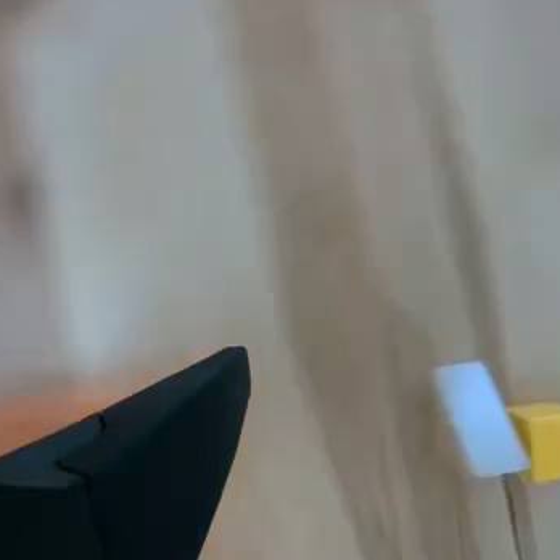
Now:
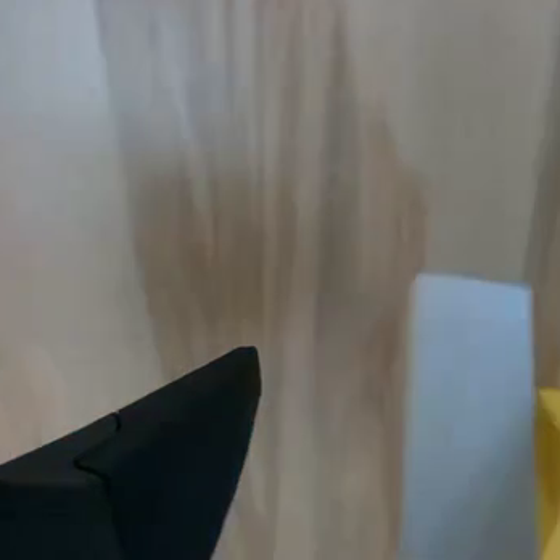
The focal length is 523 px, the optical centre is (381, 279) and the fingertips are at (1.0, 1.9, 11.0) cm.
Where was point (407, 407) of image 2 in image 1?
[452, 429]
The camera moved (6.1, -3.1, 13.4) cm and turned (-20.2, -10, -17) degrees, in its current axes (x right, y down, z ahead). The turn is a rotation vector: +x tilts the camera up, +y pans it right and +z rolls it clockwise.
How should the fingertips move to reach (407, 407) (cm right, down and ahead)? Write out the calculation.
Same point in image 1: (452, 429)
Lens distortion: small
With the camera's turn undone = (452, 429) rotated by (20.2, 10, 17) degrees = (522, 272)
Parallax in y = 272 - 407 = -135 px
Pixels from centre = 272 - 279 = -7 px
Depth = (focal length * move down - pixels from centre * move ahead) / parallax = (523 * (-3.1) - (-7) * 13.4) / (-135) = (-1621.3 - (-93.8)) / (-135) = -1527.5 / (-135) = 11.3 cm
Right of the camera = (x - centre x) * depth / focal length = (407 - 381) * 11.3 / 523 = 0.6 cm
Down from the camera = (y - centre y) * depth / focal length = (407 - 279) * 11.3 / 523 = 2.8 cm
Offset = (right, down, depth) - fingertips = (0.6, 2.8, 11.3) - (1.0, 1.9, 11.0) = (-0.4, 0.9, 0.3) cm
Would closing now pinch that exact spot? yes
